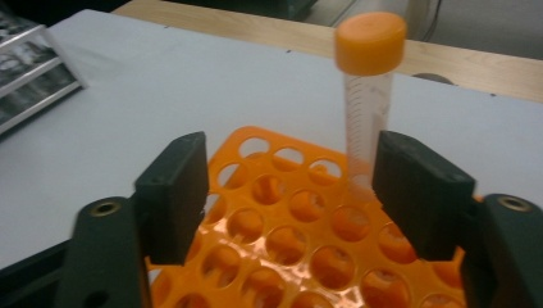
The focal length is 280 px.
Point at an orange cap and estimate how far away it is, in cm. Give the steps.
Pixel: (370, 35)
Edges: (336, 43), (404, 43)
Size in the image = 404 − 336 = 68 px
Physical size ≈ 2.0 cm
Distance from the camera = focal length × physical size ÷ size in the image = 280 × 2.0 ÷ 68 = 8.2 cm
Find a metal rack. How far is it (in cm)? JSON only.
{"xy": [53, 71], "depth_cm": 29.3}
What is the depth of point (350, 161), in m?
0.13
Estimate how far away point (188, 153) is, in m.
0.09
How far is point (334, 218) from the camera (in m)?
0.13
